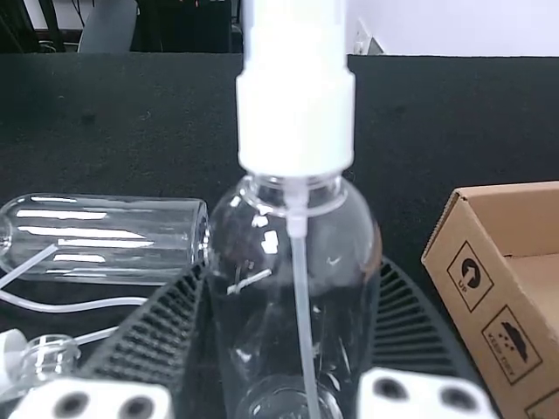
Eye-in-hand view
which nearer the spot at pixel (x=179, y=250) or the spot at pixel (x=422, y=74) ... the spot at pixel (x=179, y=250)
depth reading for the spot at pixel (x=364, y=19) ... 1.26 m
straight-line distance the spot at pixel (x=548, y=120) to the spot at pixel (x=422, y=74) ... 0.09 m
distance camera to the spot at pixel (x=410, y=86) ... 0.30 m
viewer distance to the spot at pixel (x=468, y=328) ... 0.17 m
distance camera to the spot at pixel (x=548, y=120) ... 0.28 m
